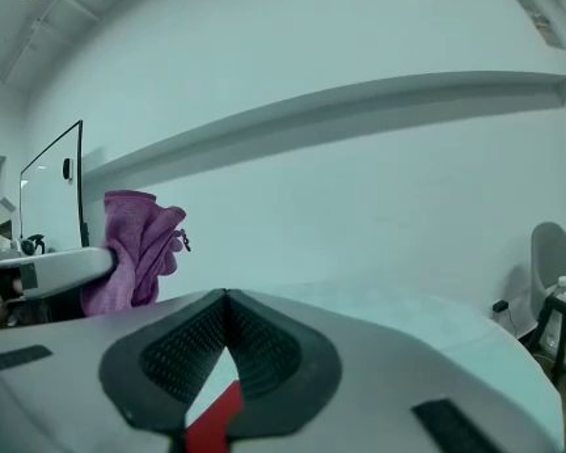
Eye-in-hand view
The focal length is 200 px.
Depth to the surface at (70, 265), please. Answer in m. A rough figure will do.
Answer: Its depth is about 0.09m.
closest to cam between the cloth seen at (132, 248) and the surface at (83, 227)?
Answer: The cloth seen at (132, 248) is closer.
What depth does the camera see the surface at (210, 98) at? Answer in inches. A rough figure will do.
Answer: Its depth is about 25in.
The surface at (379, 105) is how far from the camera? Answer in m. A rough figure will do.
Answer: Approximately 0.73m.
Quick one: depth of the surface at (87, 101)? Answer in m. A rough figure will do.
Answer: Looks like 0.71m.
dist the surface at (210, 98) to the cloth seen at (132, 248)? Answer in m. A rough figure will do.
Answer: The distance is about 0.77m.
